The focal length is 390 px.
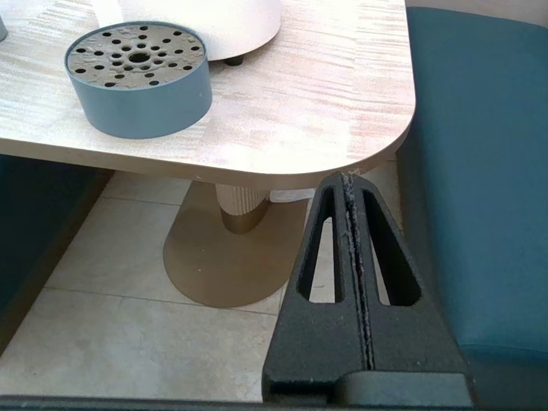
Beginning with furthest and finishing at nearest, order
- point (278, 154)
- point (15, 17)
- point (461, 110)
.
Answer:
point (461, 110) → point (15, 17) → point (278, 154)

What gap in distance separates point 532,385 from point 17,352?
110.5 cm

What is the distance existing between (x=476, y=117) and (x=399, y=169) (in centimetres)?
25.0

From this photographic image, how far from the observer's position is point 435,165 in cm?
76.8

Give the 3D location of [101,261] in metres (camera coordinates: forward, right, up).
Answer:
(1.139, -0.487, -0.158)

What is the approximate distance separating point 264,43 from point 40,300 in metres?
0.967

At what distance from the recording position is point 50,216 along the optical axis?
40.63 inches

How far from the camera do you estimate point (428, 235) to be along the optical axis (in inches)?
28.25

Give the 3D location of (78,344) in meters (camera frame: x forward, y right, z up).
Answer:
(0.986, -0.477, -0.340)

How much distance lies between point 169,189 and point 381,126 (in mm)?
1050

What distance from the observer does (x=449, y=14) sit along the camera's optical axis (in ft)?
3.932

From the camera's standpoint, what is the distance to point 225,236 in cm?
119.2

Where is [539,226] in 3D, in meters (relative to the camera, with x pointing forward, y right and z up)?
(0.648, 0.471, -0.037)

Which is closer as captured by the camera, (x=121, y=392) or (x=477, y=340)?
(x=477, y=340)

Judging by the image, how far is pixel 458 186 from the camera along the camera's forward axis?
71.4 cm

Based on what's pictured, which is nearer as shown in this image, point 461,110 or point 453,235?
point 453,235

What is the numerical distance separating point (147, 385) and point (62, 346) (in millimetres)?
244

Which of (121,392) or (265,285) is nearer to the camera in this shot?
(121,392)

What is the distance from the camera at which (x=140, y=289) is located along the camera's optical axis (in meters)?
1.075

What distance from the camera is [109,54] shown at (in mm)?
354

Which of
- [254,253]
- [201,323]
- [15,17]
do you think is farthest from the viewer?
[254,253]

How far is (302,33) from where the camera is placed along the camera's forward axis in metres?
0.487

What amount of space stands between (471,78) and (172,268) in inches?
37.66
